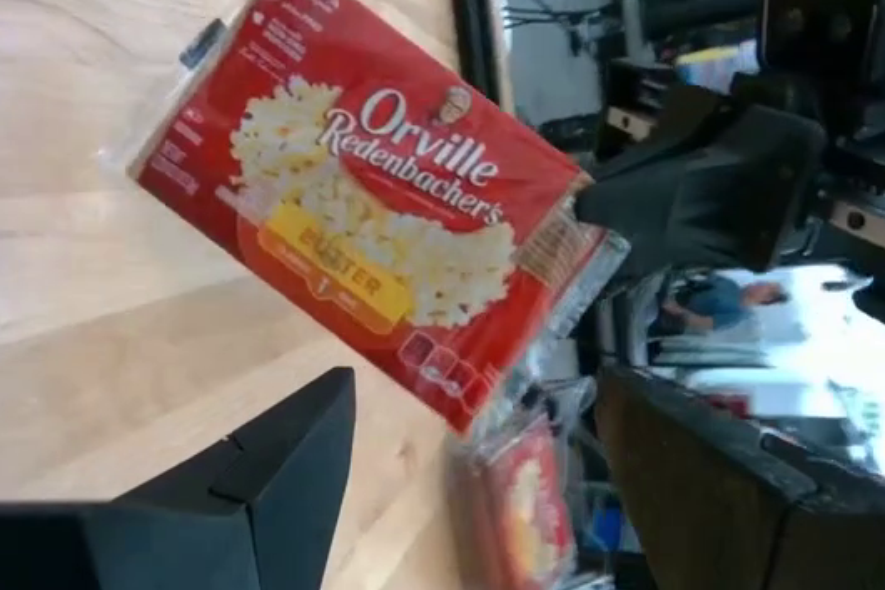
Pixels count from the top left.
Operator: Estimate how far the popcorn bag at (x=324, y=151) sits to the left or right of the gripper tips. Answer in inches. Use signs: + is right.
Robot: -1.7
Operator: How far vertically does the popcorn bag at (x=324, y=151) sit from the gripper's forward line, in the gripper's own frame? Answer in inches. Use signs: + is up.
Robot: 1.6
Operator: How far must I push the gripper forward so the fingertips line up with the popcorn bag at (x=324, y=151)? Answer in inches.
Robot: 3.5
